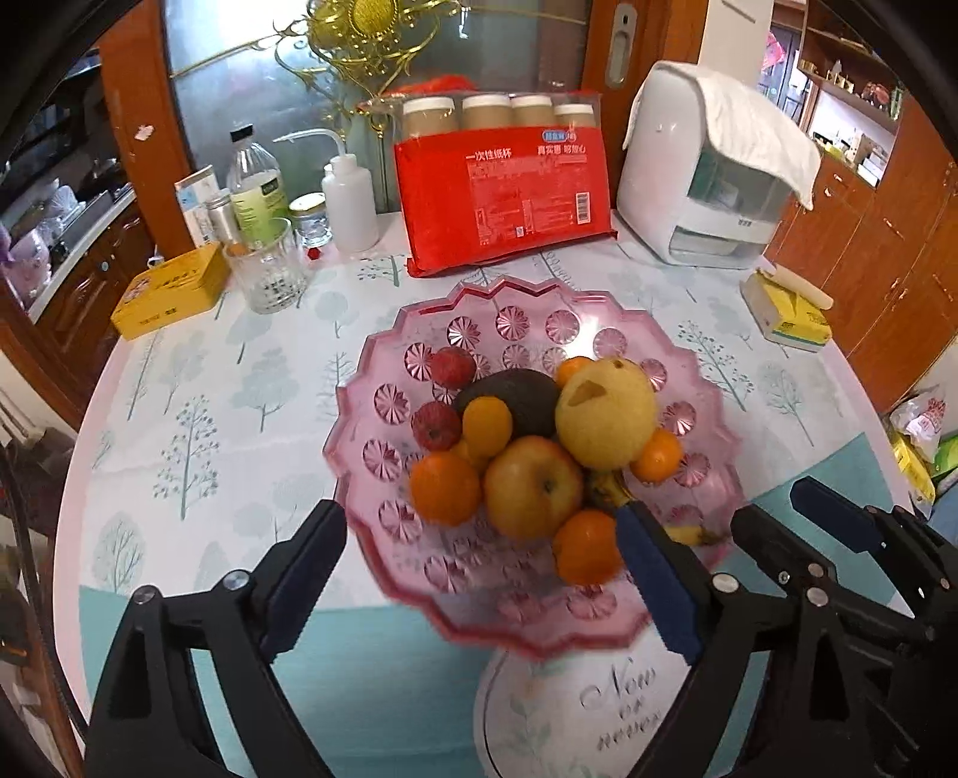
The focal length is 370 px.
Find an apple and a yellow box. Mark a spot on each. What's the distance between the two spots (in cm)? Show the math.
Apple: at (533, 482), depth ≈ 20.9 cm
Yellow box: at (181, 287), depth ≈ 33.4 cm
Offset in the image plane ≈ 44.8 cm
Depth offset = 33.4 − 20.9 = 12.5 cm
Straight-line distance = √(offset in the image plane² + depth offset²) = √(44.8² + 12.5²) = 46.5 cm
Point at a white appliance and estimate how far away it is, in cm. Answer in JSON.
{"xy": [706, 209], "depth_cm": 35.1}
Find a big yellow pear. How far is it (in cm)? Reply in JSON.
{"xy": [606, 414], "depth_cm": 20.3}
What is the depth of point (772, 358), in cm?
36.4
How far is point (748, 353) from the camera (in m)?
0.364
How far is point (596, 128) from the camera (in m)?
0.350
